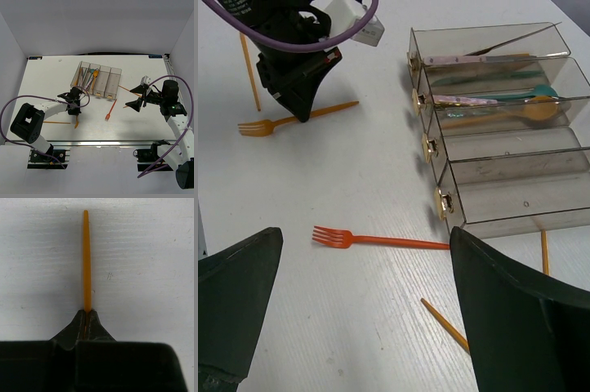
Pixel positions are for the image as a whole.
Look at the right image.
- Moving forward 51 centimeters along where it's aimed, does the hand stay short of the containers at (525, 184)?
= No
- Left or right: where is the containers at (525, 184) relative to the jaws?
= right
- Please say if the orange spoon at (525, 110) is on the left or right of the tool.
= right
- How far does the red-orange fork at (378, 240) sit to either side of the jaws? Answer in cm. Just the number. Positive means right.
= 0.6
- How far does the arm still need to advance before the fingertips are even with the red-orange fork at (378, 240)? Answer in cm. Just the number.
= 12.4
